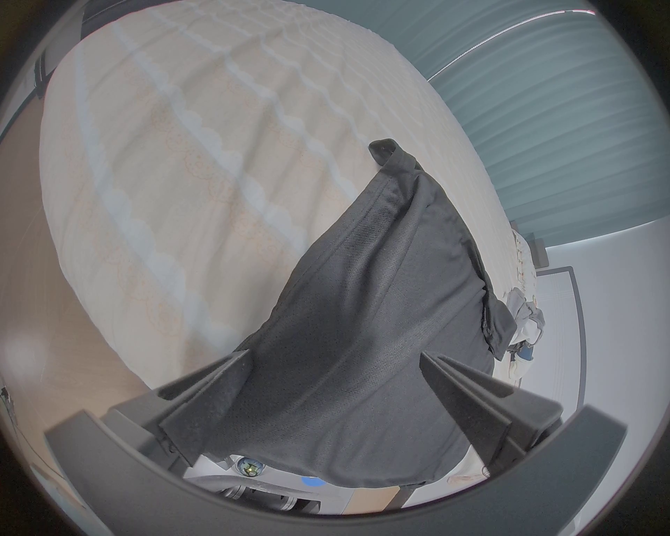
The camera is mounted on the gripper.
I need to know which is nearer the camera, the spot at pixel (471, 324) or the spot at pixel (284, 188).
[a] the spot at pixel (471, 324) [b] the spot at pixel (284, 188)
=> [b]
Is the spot at pixel (407, 151) out past 50 cm from the camera?
[a] No [b] Yes
=> [a]
Please report the distance between the lens and the spot at pixel (225, 315).
[a] 6.3 cm [b] 9.3 cm
=> [b]
How far off is the spot at pixel (185, 371) from whoever took this picture?
[a] 12.6 cm [b] 20.7 cm [c] 7.6 cm [d] 4.6 cm
=> [c]
Please tell me the depth of the spot at pixel (283, 207) as seen from the camera.
[a] 12.1 cm [b] 5.6 cm
=> [a]
Let me know the depth of the spot at pixel (332, 248).
[a] 7.2 cm [b] 13.4 cm
=> [b]
